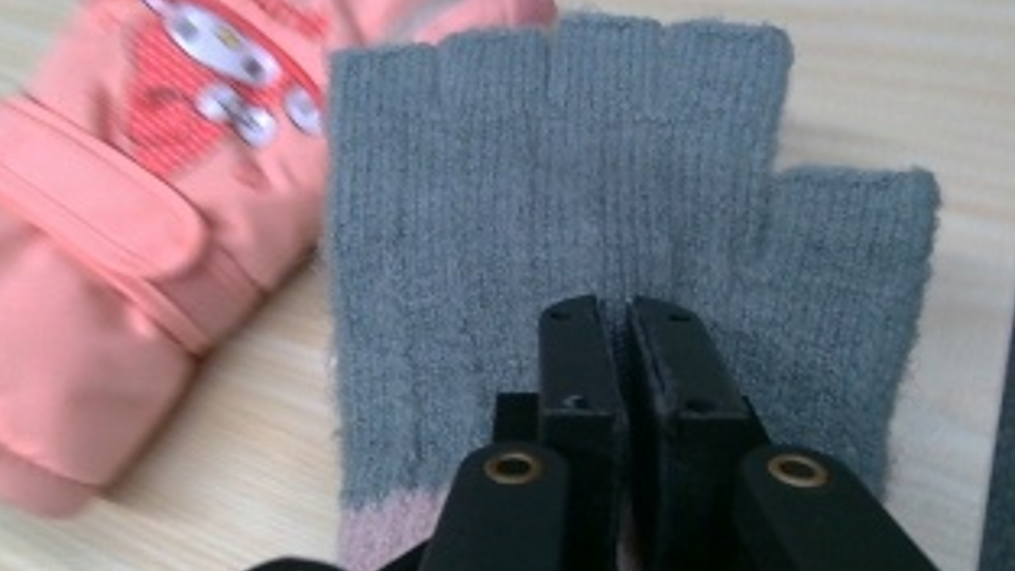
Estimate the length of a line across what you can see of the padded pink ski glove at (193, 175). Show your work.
Physical size ~ 7.8 cm
Edge pixels: (58, 46), (290, 268)
Apparent size = sqrt((290 - 58)**2 + (268 - 46)**2) = 321 px
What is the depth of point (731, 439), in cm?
7.3
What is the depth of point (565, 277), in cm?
12.4
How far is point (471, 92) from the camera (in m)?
0.133
